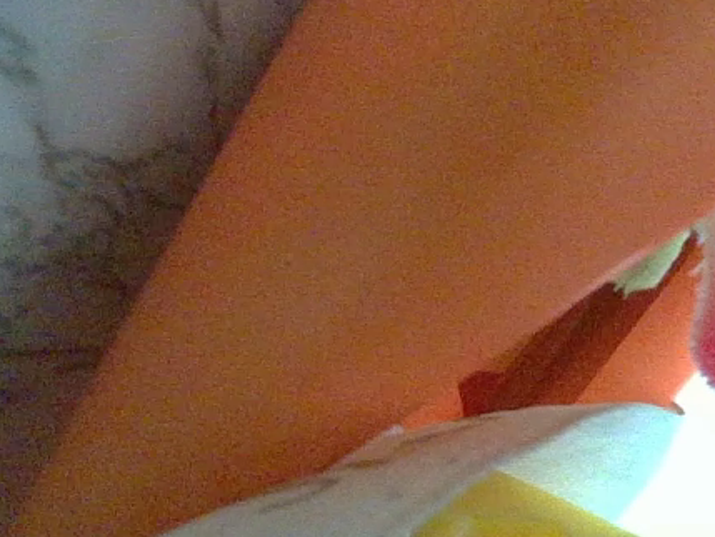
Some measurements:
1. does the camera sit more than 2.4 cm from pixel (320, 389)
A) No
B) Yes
B) Yes
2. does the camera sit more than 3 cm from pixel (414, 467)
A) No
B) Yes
B) Yes
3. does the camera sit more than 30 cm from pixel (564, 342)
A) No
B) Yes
A) No
